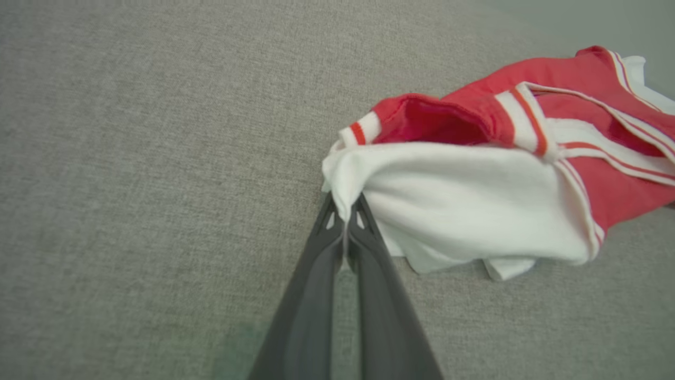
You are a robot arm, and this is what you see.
- depth of the shirt @ (463, 200)
- 10.4 cm.
- From the camera's viewpoint, is the surface at (440, 30) closer in than the surface at (55, 162)? Write 1 for yes and 0 for no.
- 0
- Give an estimate of the distance between the shirt @ (463, 200) and the surface at (510, 57).
- 19.1 cm.
- Guess how far the surface at (510, 57) is from the lens.
- 22.0 cm.
- Camera distance of the surface at (221, 240)?
- 10.2 cm.
